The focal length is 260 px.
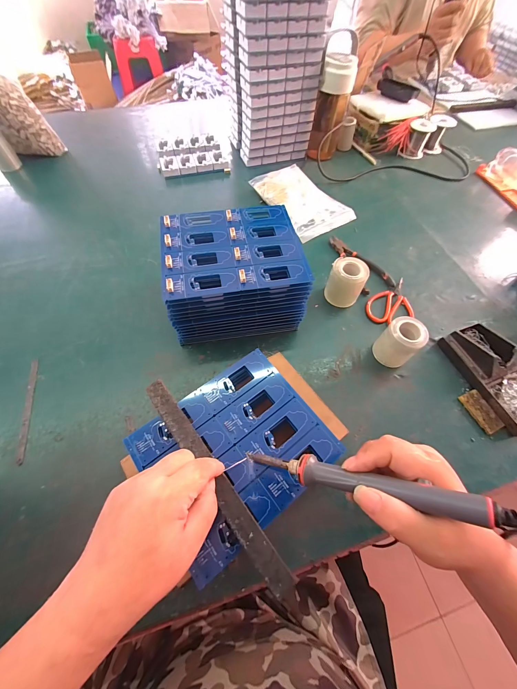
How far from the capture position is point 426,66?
0.873 m

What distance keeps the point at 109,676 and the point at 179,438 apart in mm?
303

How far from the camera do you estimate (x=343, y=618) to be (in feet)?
1.214

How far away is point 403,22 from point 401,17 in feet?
0.057

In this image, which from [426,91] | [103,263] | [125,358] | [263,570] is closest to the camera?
[263,570]

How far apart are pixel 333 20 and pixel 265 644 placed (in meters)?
2.957

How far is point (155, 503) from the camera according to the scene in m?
0.189

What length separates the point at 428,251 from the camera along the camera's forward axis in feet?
1.751

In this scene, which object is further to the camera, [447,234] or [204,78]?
[204,78]

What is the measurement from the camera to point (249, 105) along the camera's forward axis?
0.569 m

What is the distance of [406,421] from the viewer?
0.372m

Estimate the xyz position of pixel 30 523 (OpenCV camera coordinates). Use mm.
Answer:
(-263, 206, 303)

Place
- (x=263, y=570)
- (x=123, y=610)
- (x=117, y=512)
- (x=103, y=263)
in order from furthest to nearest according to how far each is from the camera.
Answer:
1. (x=103, y=263)
2. (x=263, y=570)
3. (x=117, y=512)
4. (x=123, y=610)

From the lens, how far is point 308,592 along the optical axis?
0.388m

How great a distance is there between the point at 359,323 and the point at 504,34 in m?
1.699

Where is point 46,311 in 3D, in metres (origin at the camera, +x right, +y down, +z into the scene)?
(-0.350, -0.054, 0.435)

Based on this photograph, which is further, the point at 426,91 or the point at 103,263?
the point at 426,91

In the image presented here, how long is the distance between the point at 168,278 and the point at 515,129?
50.06 inches

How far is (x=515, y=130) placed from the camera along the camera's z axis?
87.1cm

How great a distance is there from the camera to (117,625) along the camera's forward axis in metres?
0.167

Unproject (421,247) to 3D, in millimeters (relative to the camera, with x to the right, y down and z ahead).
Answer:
(334, -199, 542)

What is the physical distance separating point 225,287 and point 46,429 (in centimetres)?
30.3

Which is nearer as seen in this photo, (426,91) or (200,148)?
(200,148)
